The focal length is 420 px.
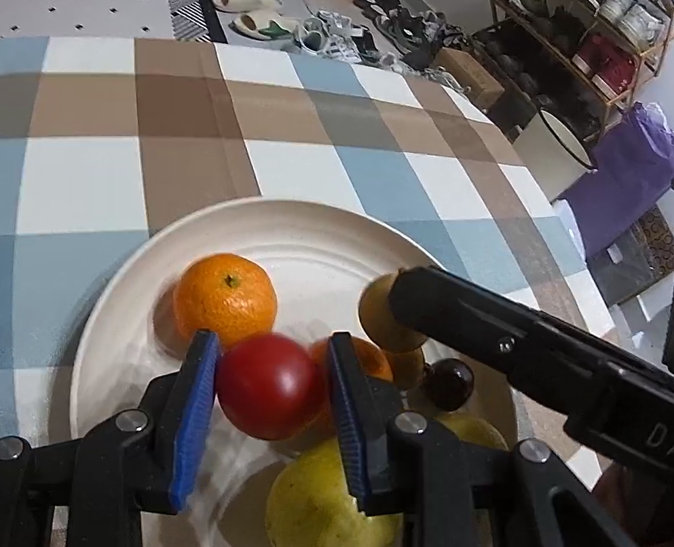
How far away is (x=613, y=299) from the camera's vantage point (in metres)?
1.461

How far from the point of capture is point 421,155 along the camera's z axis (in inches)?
14.41

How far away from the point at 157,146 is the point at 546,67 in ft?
6.012

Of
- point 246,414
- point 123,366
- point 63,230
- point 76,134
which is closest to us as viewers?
point 246,414

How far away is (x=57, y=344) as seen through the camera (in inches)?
6.11

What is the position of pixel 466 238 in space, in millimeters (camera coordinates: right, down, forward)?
(108, -27, 333)

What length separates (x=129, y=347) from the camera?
0.526 ft

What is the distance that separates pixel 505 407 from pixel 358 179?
19.0 centimetres

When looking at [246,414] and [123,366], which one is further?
[123,366]

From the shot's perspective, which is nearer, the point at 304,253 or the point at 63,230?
the point at 63,230

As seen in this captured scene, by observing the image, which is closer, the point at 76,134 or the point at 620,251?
the point at 76,134

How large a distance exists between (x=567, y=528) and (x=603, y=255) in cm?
177.9

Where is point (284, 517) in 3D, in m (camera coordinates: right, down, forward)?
(-0.016, 0.089, 0.132)

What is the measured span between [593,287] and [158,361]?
439 mm

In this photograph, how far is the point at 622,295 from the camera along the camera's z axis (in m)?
1.429

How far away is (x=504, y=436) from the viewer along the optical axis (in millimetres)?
213

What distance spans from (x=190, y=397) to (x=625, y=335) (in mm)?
1913

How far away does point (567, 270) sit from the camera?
1.292 ft

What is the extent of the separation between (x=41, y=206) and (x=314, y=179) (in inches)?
7.04

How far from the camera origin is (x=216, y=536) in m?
0.146

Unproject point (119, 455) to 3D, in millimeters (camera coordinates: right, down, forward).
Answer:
(-39, 35, 65)

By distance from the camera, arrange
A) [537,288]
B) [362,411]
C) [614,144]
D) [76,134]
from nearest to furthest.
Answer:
[362,411], [76,134], [537,288], [614,144]

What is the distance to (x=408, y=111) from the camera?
1.320 feet
